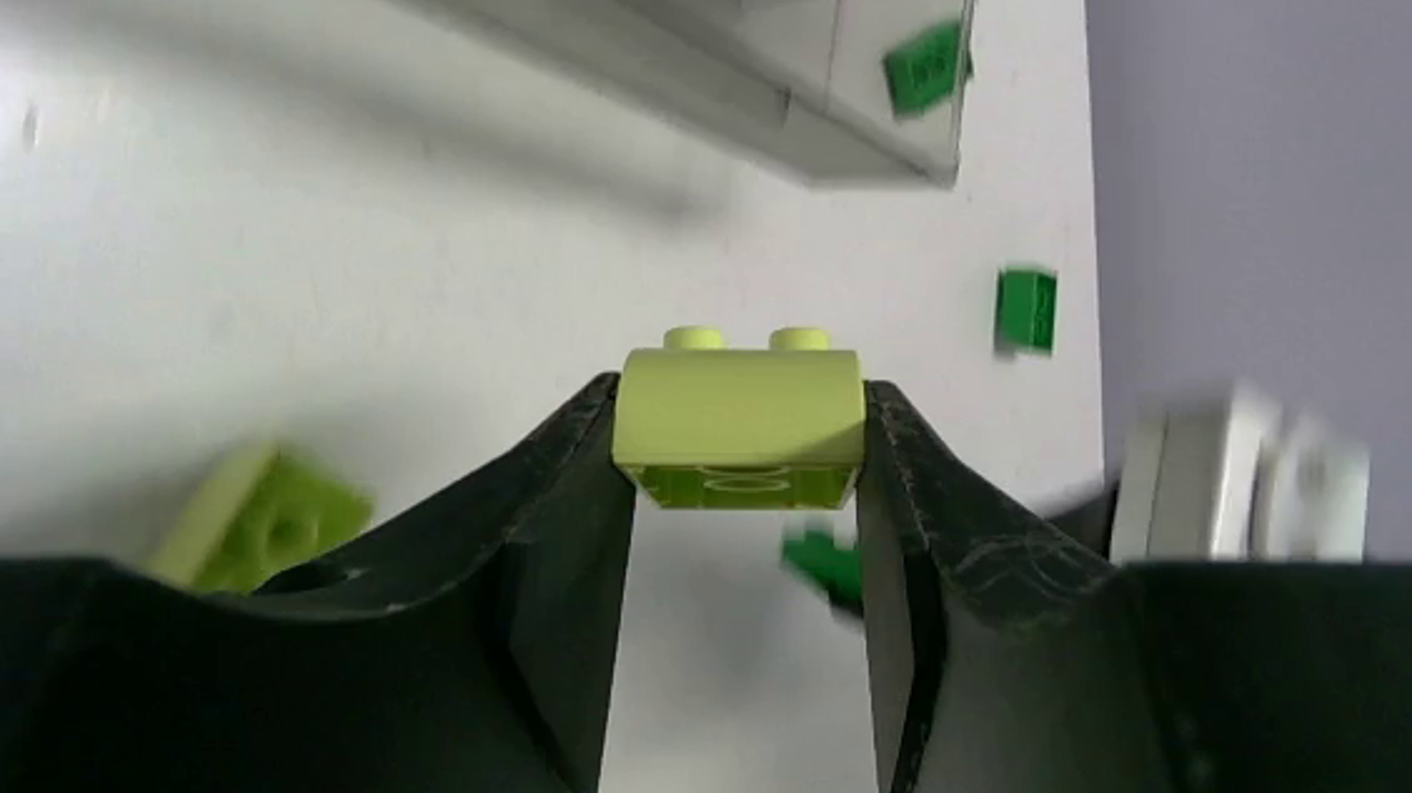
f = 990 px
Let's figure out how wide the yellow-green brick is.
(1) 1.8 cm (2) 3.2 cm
2
